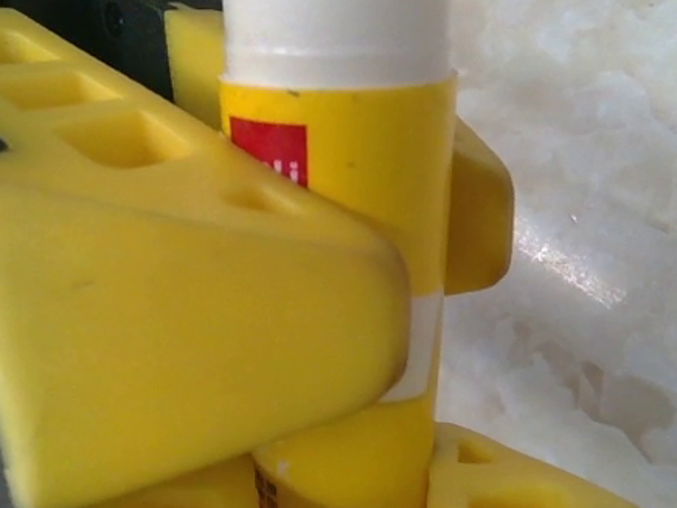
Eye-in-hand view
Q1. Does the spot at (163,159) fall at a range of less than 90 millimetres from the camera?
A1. Yes.

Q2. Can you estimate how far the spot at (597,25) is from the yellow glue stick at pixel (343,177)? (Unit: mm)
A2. Around 289 millimetres.

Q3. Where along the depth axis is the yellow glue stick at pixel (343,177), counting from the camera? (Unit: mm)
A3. Around 57 millimetres.

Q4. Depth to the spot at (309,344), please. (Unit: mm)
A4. Around 53 millimetres.

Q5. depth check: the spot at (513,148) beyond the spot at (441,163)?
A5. Yes.

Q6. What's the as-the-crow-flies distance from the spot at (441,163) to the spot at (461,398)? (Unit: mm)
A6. Around 261 millimetres.

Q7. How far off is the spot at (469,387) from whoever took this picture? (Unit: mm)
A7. Around 304 millimetres.

